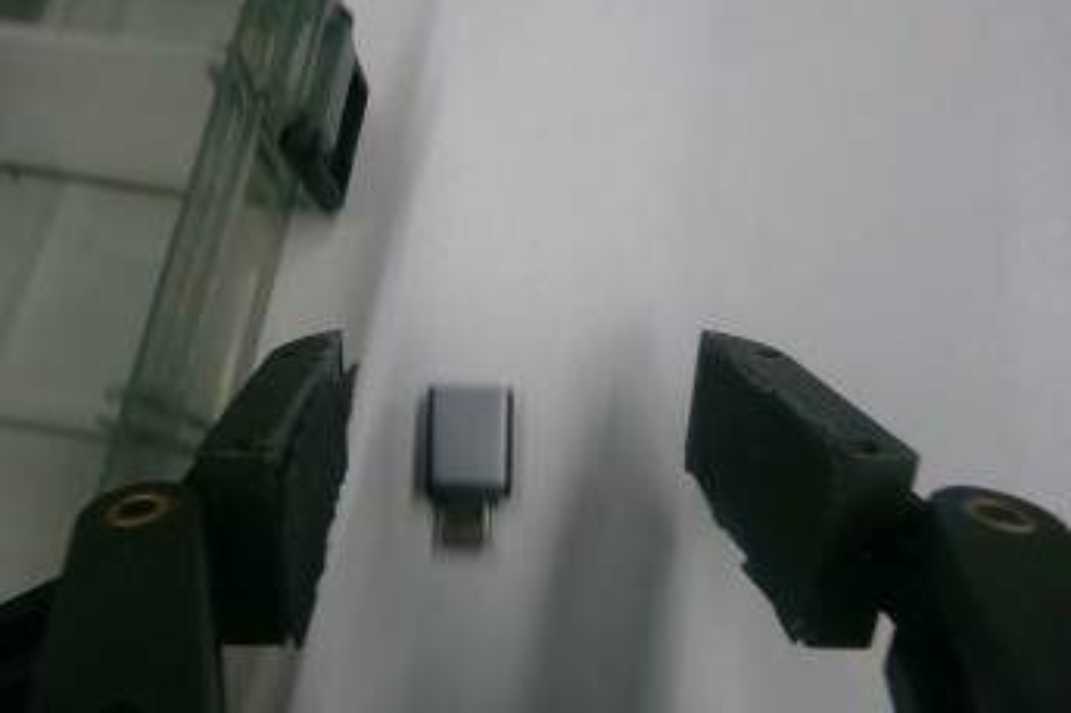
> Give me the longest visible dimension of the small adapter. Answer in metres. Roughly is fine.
About 0.03 m
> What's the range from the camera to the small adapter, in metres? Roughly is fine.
About 0.11 m
